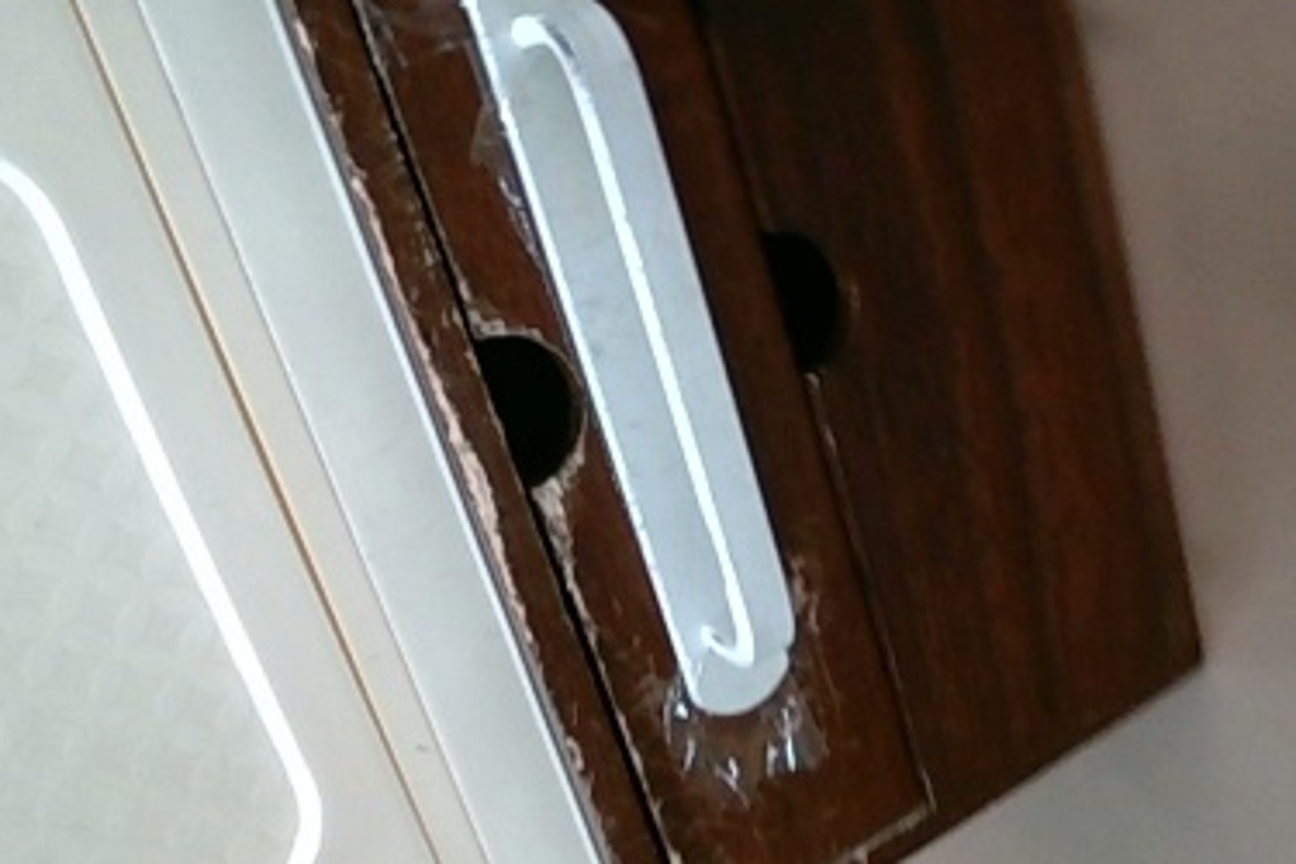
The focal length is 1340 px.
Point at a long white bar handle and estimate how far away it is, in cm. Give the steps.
Location: (554, 50)
Edge pixels: (571, 332), (699, 291)
Size in pixels = √((699 − 571)² + (332 − 291)²) = 134 px
True size ≈ 3.3 cm
Depth = focal length × true size / size in pixels = 1340 × 3.3 / 134 = 33.0 cm
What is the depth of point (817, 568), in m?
0.378
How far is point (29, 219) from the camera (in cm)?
29.0
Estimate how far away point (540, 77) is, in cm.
31.3
